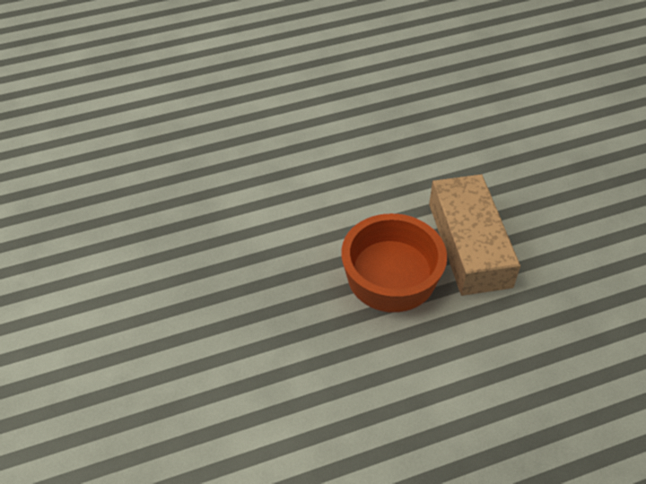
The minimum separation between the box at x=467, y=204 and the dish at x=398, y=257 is 0.5 centimeters.
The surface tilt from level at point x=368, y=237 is 79°.
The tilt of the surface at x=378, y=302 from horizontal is 79°.
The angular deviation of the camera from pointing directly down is 39°.
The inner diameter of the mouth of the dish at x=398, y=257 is 4.4 centimeters.
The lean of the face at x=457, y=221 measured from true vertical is 90°.
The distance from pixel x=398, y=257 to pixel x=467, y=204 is 4.5 centimeters.
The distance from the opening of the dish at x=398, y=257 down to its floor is 1.4 centimeters.
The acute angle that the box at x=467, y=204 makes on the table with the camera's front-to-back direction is 10°.
